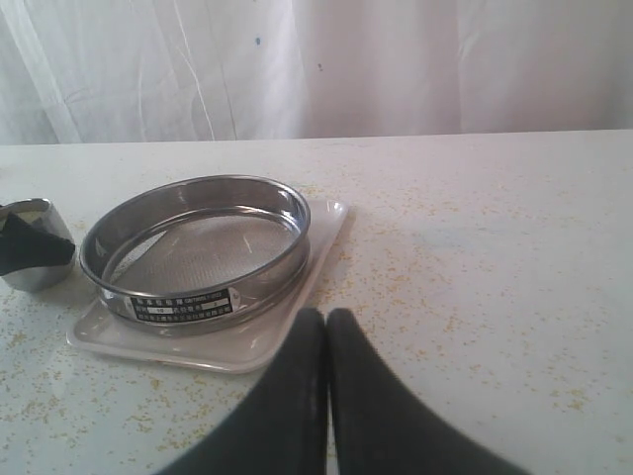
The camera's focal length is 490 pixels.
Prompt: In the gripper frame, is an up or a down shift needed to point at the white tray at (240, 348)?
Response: down

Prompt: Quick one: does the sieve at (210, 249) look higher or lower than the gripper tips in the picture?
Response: higher

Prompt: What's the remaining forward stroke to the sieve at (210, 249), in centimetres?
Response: about 35.8 centimetres

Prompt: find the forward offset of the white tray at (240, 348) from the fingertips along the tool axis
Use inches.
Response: about 8.6 inches

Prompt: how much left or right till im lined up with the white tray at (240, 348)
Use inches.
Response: left: 2.2 inches

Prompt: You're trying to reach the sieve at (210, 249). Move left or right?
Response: left

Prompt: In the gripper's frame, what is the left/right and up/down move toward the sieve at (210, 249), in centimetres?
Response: left: 10.6 centimetres; down: 13.2 centimetres

